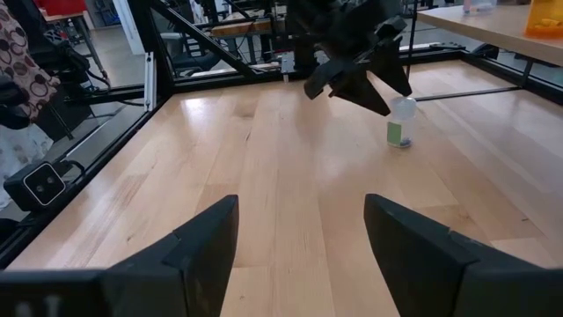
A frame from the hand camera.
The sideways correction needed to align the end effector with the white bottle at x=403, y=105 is 15 cm right.
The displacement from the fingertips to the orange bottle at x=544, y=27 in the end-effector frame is 21 cm right, 7 cm up and 16 cm forward.
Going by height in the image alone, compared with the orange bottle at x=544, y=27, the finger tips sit lower.
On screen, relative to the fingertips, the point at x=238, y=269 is lower.
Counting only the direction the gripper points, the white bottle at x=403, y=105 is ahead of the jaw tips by 27 cm.
